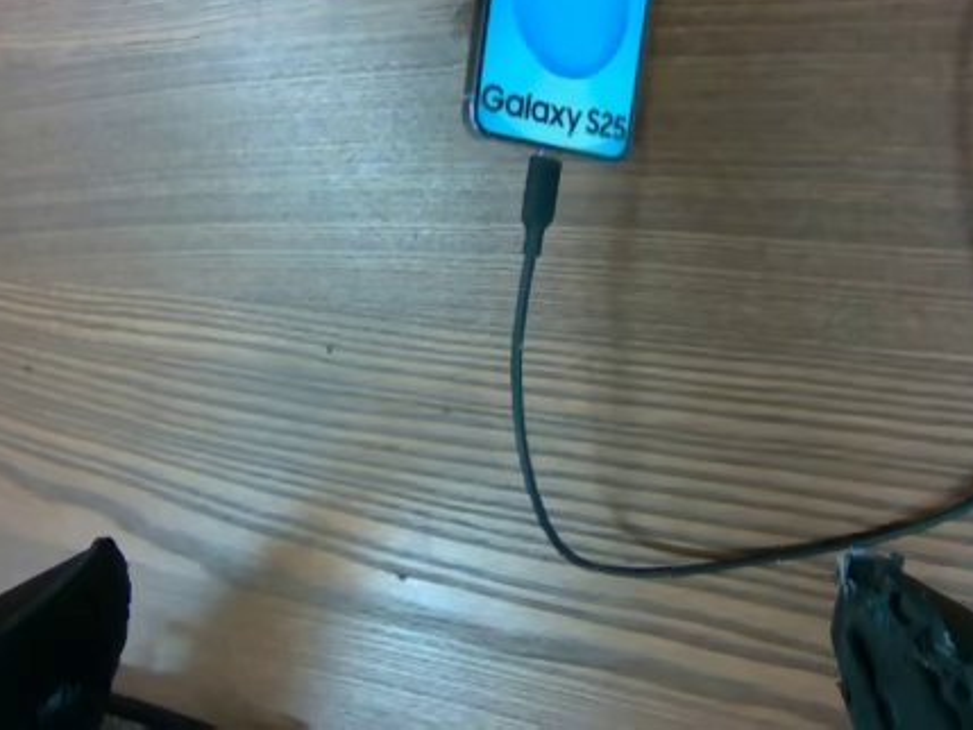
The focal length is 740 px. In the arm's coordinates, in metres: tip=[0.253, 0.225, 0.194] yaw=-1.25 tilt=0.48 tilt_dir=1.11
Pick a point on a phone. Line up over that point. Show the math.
Phone: at (563, 14)
Going straight down, the gripper lands at: (666, 361)
Gap right in the picture ~ -0.035 m
Gap up in the picture ~ 0.126 m
Picture right, in the arm's axes = (cos(yaw), sin(yaw)) = (cos(-1.25), sin(-1.25)) = (0.315, -0.949)
Picture up, in the arm's axes = (-sin(yaw), cos(yaw)) = (0.949, 0.315)
Move = gap right * picture right + gap up * picture up = -0.035 * (0.315, -0.949) + 0.126 * (0.949, 0.315) = (0.109, 0.073) m
Goal = tip + move = (0.253, 0.225) + (0.109, 0.073) = (0.362, 0.298) m
Distance to move = sqrt(0.109**2 + 0.073**2) = 0.131 m
Already lined up (within 0.02 m)? 0.131 >= 0.02, so no
